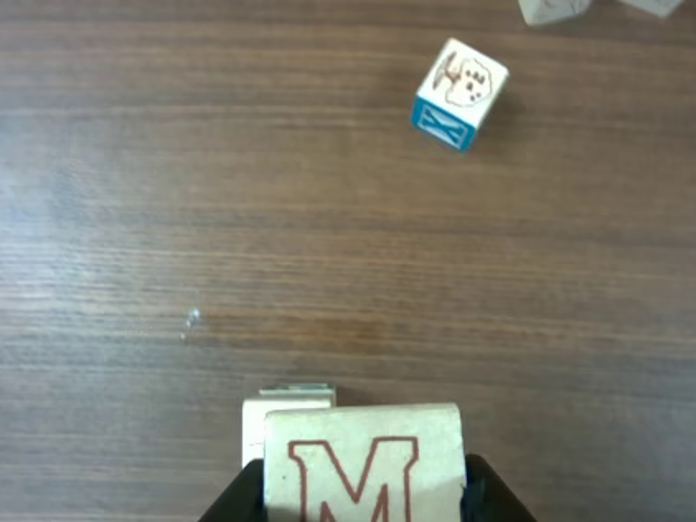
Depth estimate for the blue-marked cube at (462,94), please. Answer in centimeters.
22.5 cm.
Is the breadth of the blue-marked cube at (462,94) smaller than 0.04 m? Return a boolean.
true
